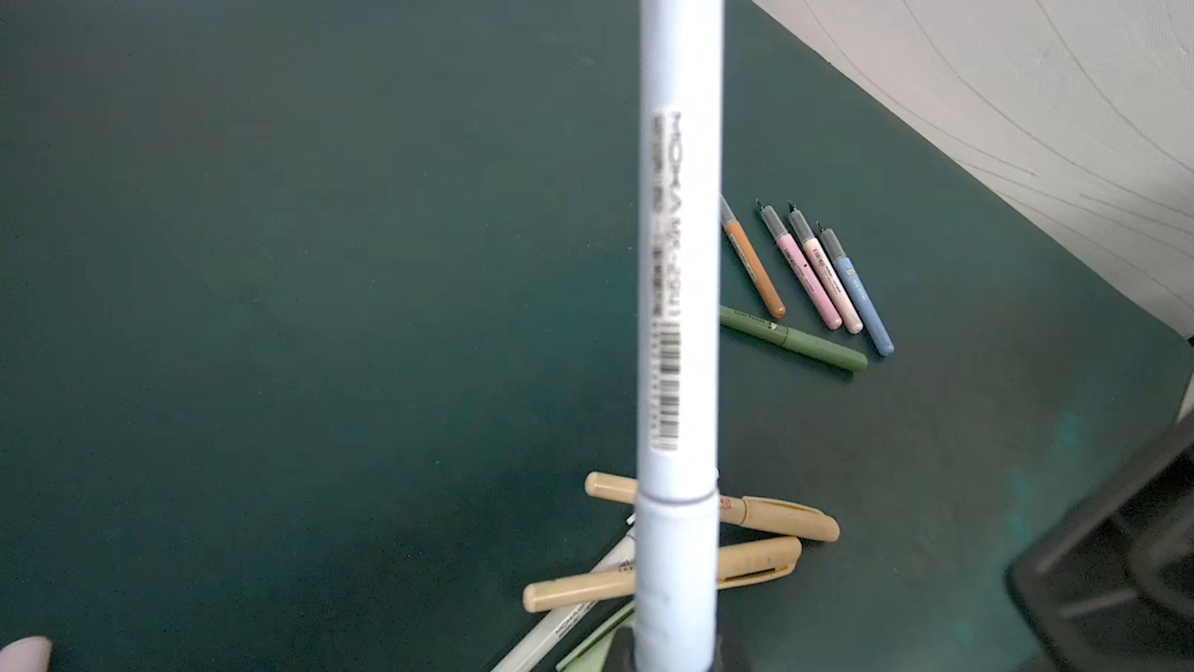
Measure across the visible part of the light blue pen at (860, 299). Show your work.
Physical span ~ 11.4 cm
Edges: (822, 225), (889, 354)
Span in the image = sqrt((889 - 822)**2 + (354 - 225)**2) = 145 px
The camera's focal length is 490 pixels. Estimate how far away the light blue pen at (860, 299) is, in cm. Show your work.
Depth = focal length * physical span / span in the image = 490 * 11.4 / 145 = 38.5 cm
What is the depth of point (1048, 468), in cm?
33.7
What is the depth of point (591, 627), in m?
0.218
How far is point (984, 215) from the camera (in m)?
0.490
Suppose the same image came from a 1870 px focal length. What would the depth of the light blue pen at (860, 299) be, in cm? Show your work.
Depth = focal length * physical span / span in the image = 1870 * 11.4 / 145 = 147.0 cm
